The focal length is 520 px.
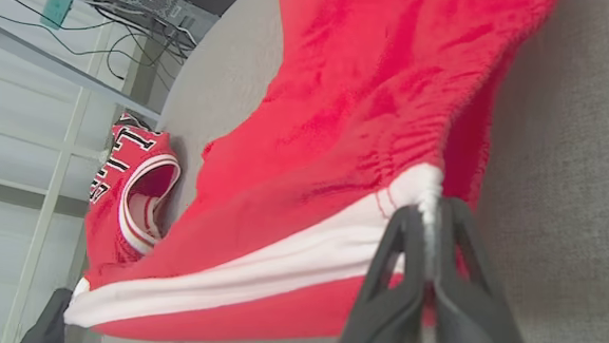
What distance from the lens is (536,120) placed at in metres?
0.17

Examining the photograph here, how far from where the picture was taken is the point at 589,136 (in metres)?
0.15

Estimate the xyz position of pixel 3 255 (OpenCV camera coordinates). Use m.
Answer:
(-1.054, 0.295, 2.152)

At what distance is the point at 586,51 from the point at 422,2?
0.07 meters

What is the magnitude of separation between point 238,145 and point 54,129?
2077 mm

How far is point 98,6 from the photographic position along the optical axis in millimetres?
1297

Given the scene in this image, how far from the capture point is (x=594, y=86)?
156 millimetres

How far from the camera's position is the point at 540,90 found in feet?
0.57

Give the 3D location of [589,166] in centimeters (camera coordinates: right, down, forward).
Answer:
(8.9, -0.1, 15.1)

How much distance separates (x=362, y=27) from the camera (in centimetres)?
25.8

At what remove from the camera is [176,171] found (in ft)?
1.67

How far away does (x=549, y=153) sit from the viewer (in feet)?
0.54

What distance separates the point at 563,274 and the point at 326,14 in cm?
19.8

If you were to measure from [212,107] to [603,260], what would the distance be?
414mm

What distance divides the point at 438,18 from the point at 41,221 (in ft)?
7.24

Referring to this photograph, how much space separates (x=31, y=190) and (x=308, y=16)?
2.17m

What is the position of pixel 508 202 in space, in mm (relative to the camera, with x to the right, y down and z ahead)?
(71, 11, 175)

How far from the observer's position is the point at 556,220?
0.514ft
